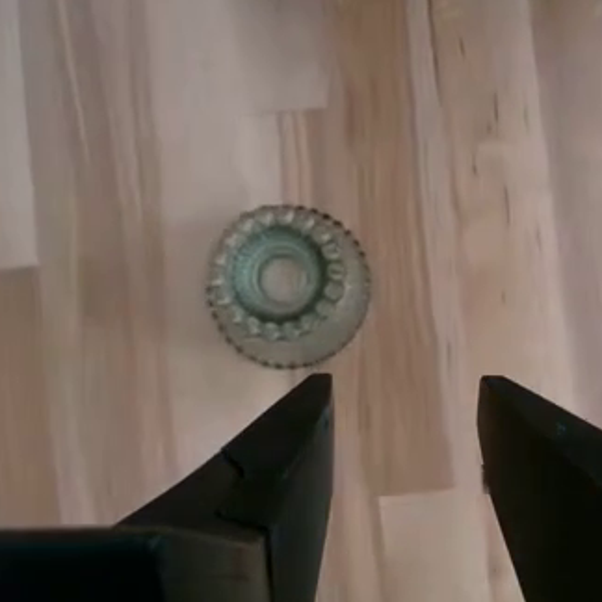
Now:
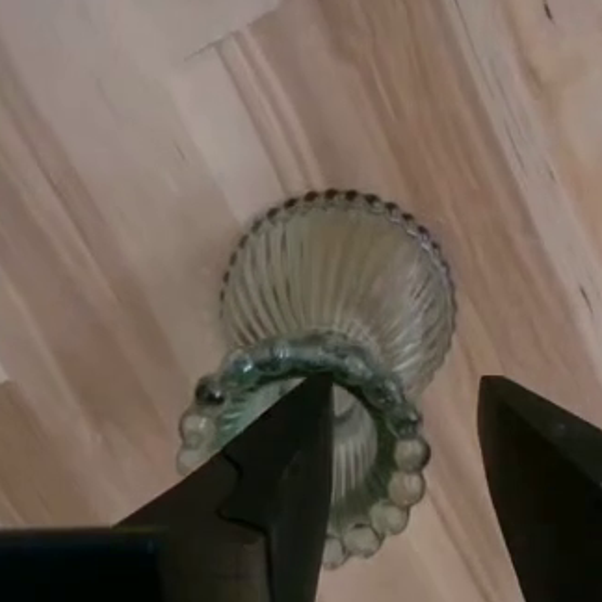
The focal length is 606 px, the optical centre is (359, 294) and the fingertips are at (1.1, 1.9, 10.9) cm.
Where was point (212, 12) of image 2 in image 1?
[283, 95]
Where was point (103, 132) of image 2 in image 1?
[185, 132]
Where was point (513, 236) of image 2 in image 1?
[416, 295]
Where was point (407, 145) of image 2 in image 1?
[370, 214]
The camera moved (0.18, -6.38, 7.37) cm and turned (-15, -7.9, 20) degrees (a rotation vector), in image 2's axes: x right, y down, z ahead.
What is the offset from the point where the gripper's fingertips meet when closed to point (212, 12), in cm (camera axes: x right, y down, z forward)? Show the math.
Same point in image 1: (283, 95)
Lens distortion: small
Without the rotation = (283, 95) rotated by (15, 7.9, -20) degrees = (262, -64)
Shift in y = -64 − 12 = -76 px
Pixels from centre = -64 − 294 = -358 px
Depth = (focal length × move down − pixels from centre × move ahead) / shift = (606 × (-6.38) − (-358) × 7.37) / (-76) = (-3866.28 − (-2638.46)) / (-76) = -1227.82 / (-76) = 16.2 cm
Right of the camera = (x − centre x) × depth / focal length = (212 − 359) × 16.2 / 606 = -3.9 cm
Down from the camera = (y − centre y) × depth / focal length = (12 − 294) × 16.2 / 606 = -7.5 cm
From the fingertips = (right, down, depth) − fingertips = (-3.9, -7.5, 16.2) − (1.1, 1.9, 10.9) = (-5.0, -9.4, 5.3) cm
Between the fingers? no
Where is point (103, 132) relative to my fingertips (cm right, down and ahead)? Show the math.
Same point in image 1: (185, 132)
Lens distortion: small
Without the rotation = (185, 132) rotated by (15, 7.9, -20) degrees = (184, 21)
Shift in y = 21 − 132 = -111 px
Pixels from centre = 21 − 294 = -273 px
Depth = (focal length × move down − pixels from centre × move ahead) / shift = (606 × (-6.38) − (-273) × 7.37) / (-111) = (-3866.28 − (-2012.01)) / (-111) = -1854.27 / (-111) = 16.7 cm
Right of the camera = (x − centre x) × depth / focal length = (103 − 359) × 16.7 / 606 = -7.1 cm
Down from the camera = (y − centre y) × depth / focal length = (132 − 294) × 16.7 / 606 = -4.5 cm
From the fingertips = (right, down, depth) − fingertips = (-7.1, -4.5, 16.7) − (1.1, 1.9, 10.9) = (-8.2, -6.4, 5.8) cm
Between the fingers? no
